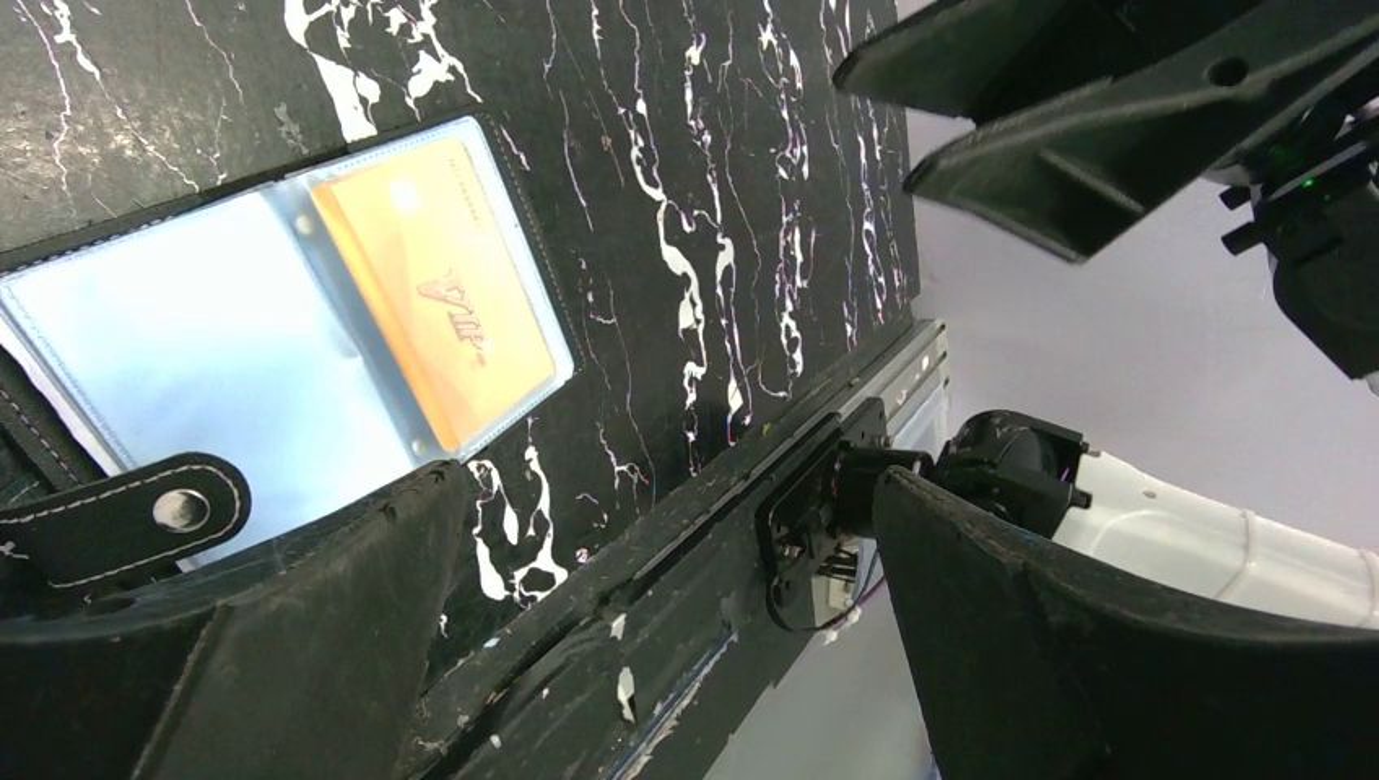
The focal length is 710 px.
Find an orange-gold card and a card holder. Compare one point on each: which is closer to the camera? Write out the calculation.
Orange-gold card: pixel (404, 210), depth ≈ 20.7 cm
Card holder: pixel (308, 333), depth ≈ 18.6 cm
Compare the depths: 18.6 < 20.7
Answer: card holder
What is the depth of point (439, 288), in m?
0.217
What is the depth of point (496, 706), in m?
0.266
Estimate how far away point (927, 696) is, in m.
0.119
